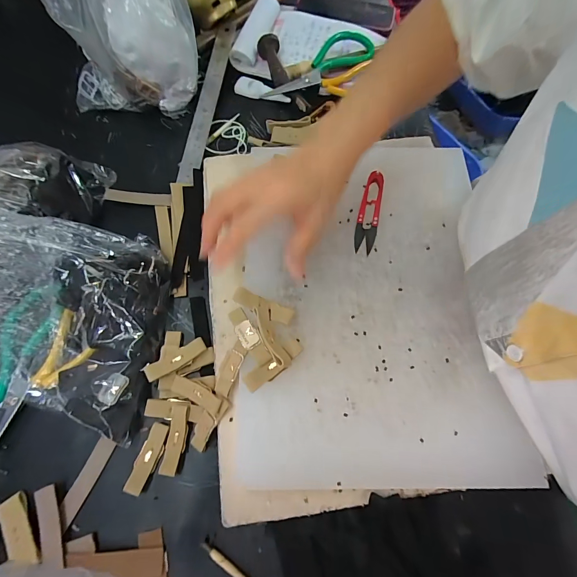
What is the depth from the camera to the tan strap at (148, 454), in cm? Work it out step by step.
Opposite edges: (164, 424), (130, 494)
Physical size across the line of sight ≈ 7.3 cm
Size in the image = √((164 - 130)² + (494 - 424)²) = 78 px
Focal length ≈ 310 px
Distance = focal length · physical size / size in the image = 310 · 7.3 / 78 = 29.0 cm
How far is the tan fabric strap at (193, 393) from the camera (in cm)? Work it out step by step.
Opposite edges: (173, 378), (219, 408)
Physical size across the line of sight ≈ 5.3 cm
Size in the image = √((219 - 173)² + (408 - 378)²) = 55 px
Distance = focal length · physical size / size in the image = 310 · 5.3 / 55 = 29.9 cm
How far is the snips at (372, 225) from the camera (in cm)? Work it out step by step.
Opposite edges: (381, 172), (366, 255)
Physical size across the line of sight ≈ 9.2 cm
Size in the image = √((381 - 366)² + (255 - 172)²) = 84 px
Distance = focal length · physical size / size in the image = 310 · 9.2 / 84 = 34.0 cm
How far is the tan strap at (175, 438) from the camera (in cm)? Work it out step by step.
Opposite edges: (183, 402), (168, 476)
Physical size across the line of sight ≈ 7.2 cm
Size in the image = √((183 - 168)² + (476 - 402)²) = 76 px
Distance = focal length · physical size / size in the image = 310 · 7.2 / 76 = 29.4 cm
